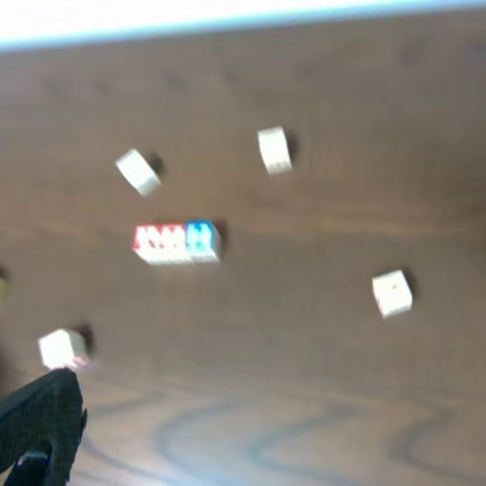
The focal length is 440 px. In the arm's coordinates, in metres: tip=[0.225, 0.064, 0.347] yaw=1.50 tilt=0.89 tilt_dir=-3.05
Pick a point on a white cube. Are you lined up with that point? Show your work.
White cube: pixel (392, 290)
Going straight down, the gripper lands at: (359, 440)
Offset right in the picture ~ 0.041 m
Offset up in the picture ~ 0.135 m
Picture right, in the arm's axes = (cos(yaw), sin(yaw)) = (cos(1.50), sin(1.50)) = (0.071, 0.997)
Picture up, in the arm's axes = (-sin(yaw), cos(yaw)) = (-0.997, 0.071)
Move = offset right * picture right + offset up * picture up = 0.041 * (0.071, 0.997) + 0.135 * (-0.997, 0.071) = (-0.132, 0.050) m
New position = tip + move = (0.225, 0.064) + (-0.132, 0.050) = (0.093, 0.114) m
Distance to move = sqrt((-0.132)**2 + 0.050**2) = 0.141 m
Lined up (within 0.02 m)? 0.141 >= 0.02, so no
